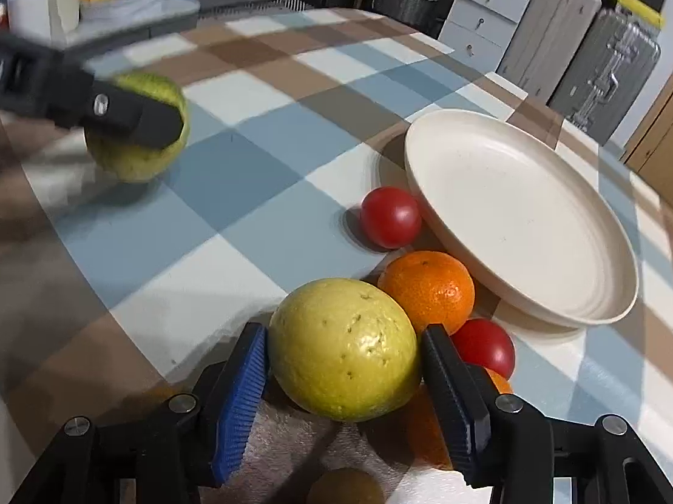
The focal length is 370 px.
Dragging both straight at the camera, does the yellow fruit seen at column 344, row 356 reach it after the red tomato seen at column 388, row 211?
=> No.
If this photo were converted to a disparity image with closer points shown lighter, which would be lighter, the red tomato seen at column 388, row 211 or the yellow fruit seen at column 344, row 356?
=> The yellow fruit.
